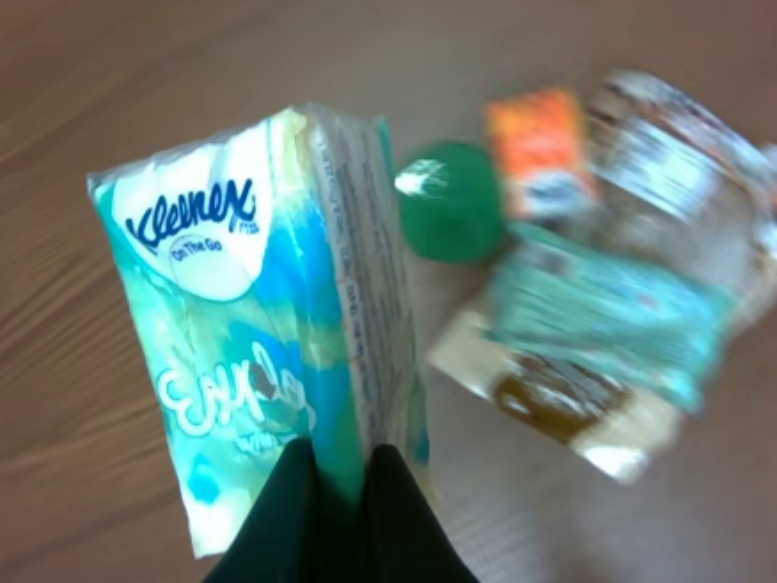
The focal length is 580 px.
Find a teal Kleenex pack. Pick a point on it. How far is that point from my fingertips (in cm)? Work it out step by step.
Where the fingertips would meet: pixel (357, 473), depth ≈ 9.5 cm
Teal Kleenex pack: pixel (247, 218), depth ≈ 8.2 cm
Forward = object depth − fingertip depth = 8.2 − 9.5 = -1.3 cm
Right of the fingertips ≈ -1.6 cm
Down from the fingertips ≈ -4.1 cm
Total distance = √(forward² + right² + down²) = √((-1.3)² + (-1.6)² + (-4.1)²) = 4.6 cm
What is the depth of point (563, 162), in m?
0.348
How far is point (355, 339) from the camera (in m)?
0.083
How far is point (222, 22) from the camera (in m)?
0.414
